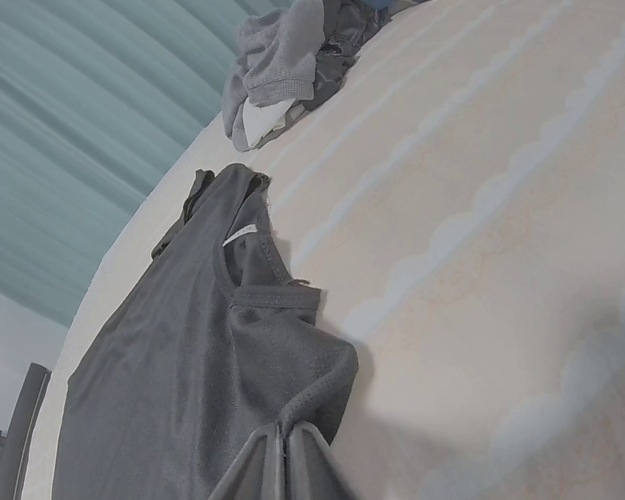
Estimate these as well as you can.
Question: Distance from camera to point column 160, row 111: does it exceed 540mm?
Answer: Yep.

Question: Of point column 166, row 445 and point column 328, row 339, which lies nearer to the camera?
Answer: Point column 328, row 339.

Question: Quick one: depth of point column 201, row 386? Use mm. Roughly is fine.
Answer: 143mm.

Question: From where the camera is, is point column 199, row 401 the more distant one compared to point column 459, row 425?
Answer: Yep.

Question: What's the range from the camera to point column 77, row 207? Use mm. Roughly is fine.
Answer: 1391mm.

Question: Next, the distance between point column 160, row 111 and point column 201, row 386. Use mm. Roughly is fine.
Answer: 1608mm.

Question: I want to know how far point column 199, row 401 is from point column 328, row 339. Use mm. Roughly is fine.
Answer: 92mm.

